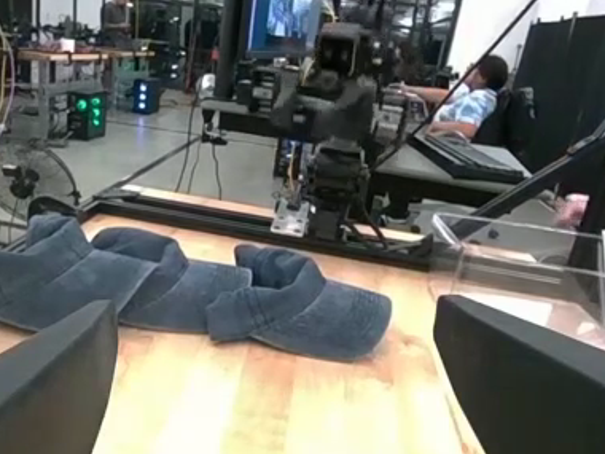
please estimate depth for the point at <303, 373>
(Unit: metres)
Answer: 0.49 metres
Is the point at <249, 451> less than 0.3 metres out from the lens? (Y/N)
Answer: N
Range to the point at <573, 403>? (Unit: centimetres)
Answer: 8 centimetres
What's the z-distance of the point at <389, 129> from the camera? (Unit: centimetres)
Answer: 59 centimetres
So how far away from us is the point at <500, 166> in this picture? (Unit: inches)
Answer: 46 inches
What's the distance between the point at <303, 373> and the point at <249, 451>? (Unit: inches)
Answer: 5 inches
